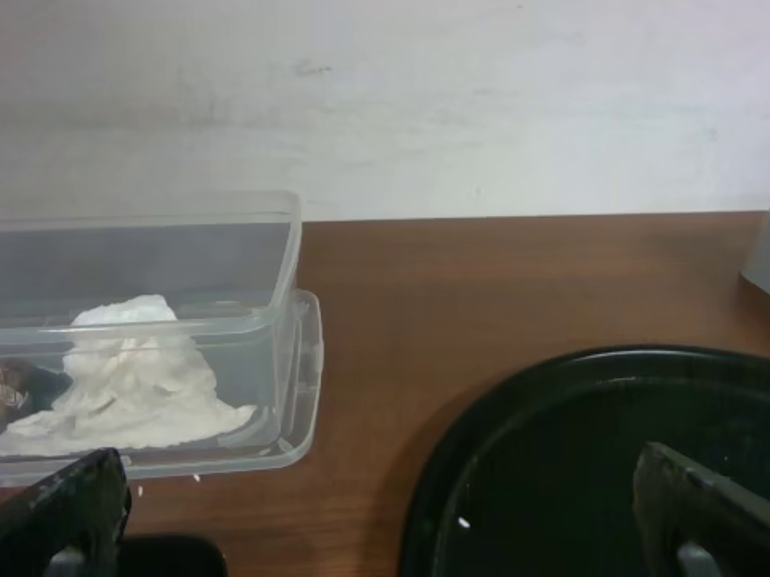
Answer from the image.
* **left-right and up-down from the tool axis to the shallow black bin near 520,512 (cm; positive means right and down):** [7.3, 15.7]
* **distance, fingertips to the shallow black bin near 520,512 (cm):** 21.5
